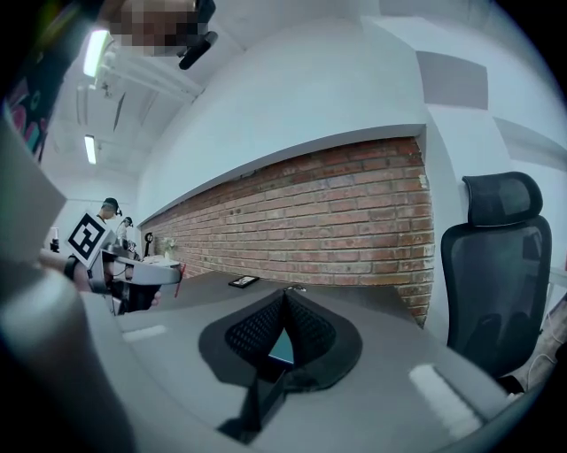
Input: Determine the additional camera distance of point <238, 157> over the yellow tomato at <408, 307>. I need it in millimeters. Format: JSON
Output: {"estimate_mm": null}
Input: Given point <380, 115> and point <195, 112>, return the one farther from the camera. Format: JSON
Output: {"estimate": "point <195, 112>"}
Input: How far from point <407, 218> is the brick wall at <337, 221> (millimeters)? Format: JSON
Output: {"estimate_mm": 312}
